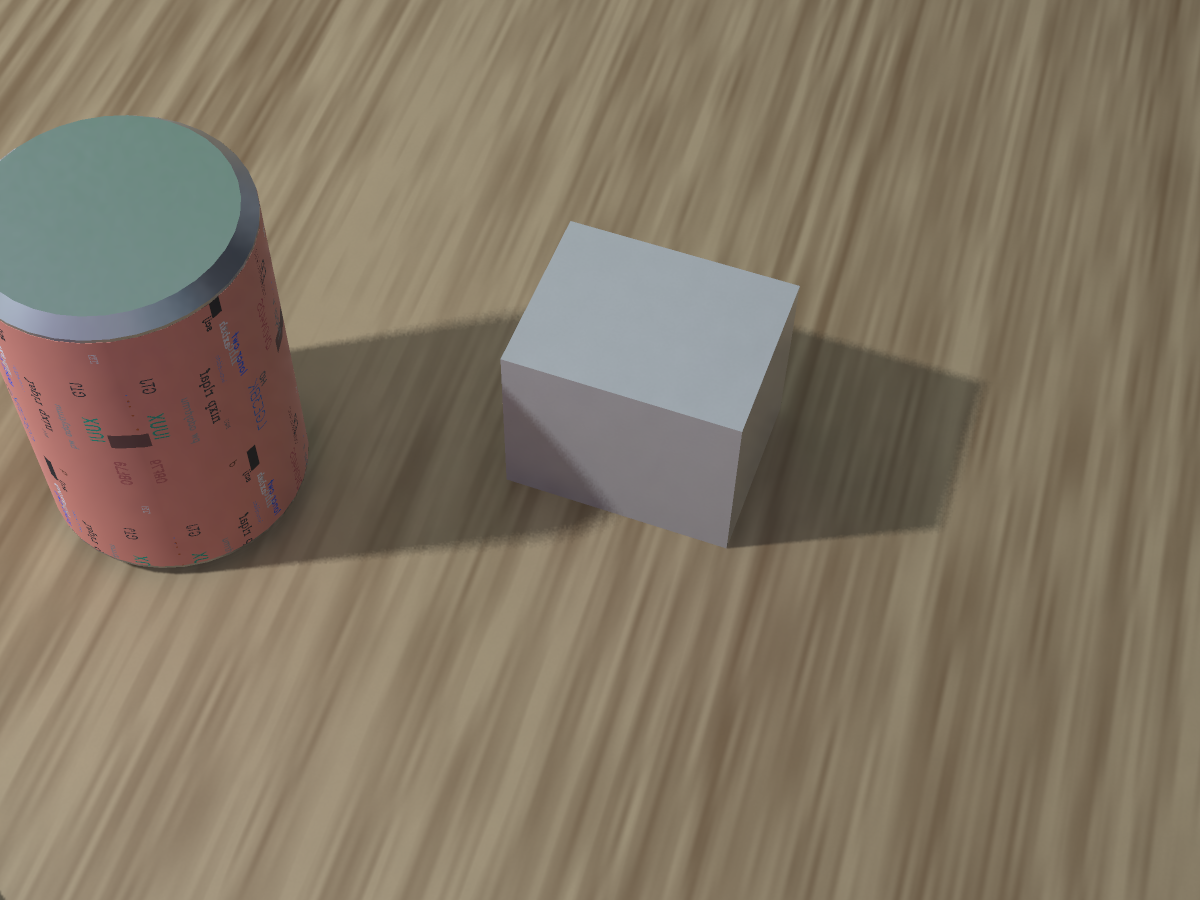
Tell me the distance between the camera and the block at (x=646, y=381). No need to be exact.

48 centimetres.

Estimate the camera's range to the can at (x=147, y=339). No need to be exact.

43 centimetres.

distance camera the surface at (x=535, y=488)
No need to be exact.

53 centimetres.

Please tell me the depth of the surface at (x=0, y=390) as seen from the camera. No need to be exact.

55 centimetres.

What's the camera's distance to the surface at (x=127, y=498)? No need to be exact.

48 centimetres.

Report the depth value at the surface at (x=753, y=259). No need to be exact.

58 centimetres.

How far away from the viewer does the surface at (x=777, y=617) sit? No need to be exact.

50 centimetres.

